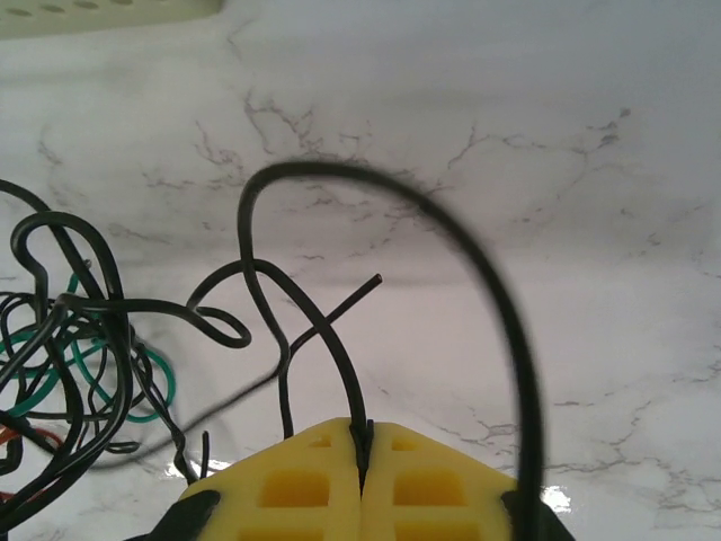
### Estimate the distance from the camera to the spot at pixel [306, 278].
18.4 centimetres

### From where the camera is, is the spot at pixel [24, 319] the more distant one compared to the spot at pixel [687, 330]? Answer yes or no.
yes

### How far does the spot at pixel [364, 250] lie from the point of view of this shot?
17.9 centimetres

### Quick check: how far is the spot at pixel [655, 73] from the spot at pixel [24, 319]?
28.5 centimetres

